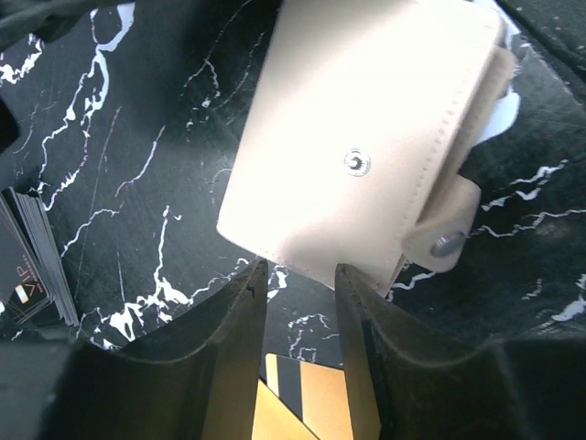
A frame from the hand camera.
I'd like to know the distance between the spot at column 542, row 205 and the spot at column 306, row 88.
(1) 9 cm
(2) 2 cm
(3) 5 cm
(4) 1 cm
Answer:
1
Any idea how far the spot at column 168, row 246 is from the spot at column 584, row 193?
(1) 6 cm
(2) 10 cm
(3) 18 cm
(4) 3 cm
Answer:
3
The spot at column 168, row 246 is it farther from camera than the spot at column 322, row 338?
(1) Yes
(2) No
Answer:
1
Estimate the camera's range to the spot at column 584, row 193.
(1) 17 cm
(2) 12 cm
(3) 25 cm
Answer:
2
Under 5.9 cm from the camera, the spot at column 542, row 205?
(1) No
(2) Yes
Answer:
1
